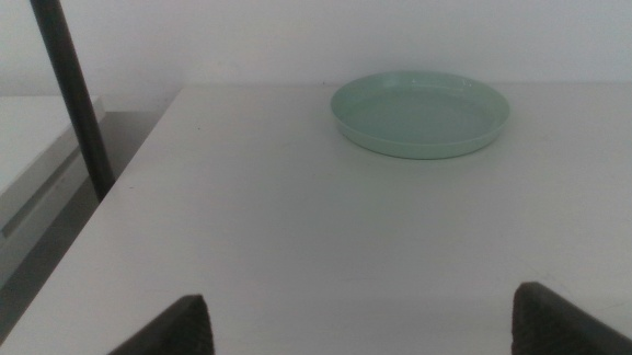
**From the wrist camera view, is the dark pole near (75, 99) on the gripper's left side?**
yes

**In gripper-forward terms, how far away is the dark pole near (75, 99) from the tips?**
roughly 300 millimeters

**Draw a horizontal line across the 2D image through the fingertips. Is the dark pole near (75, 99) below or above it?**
above

